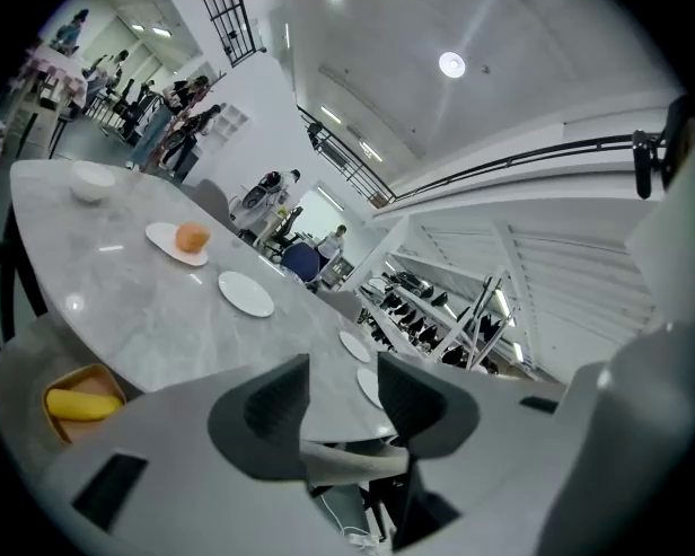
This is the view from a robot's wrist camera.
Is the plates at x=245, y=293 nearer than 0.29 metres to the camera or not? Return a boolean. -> false
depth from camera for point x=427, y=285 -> about 2.50 metres
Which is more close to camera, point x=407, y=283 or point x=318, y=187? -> point x=407, y=283
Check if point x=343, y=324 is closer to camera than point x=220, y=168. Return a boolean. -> true
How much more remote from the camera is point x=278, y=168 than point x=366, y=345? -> about 2.29 metres
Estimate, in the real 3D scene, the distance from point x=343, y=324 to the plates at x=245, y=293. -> about 0.53 metres
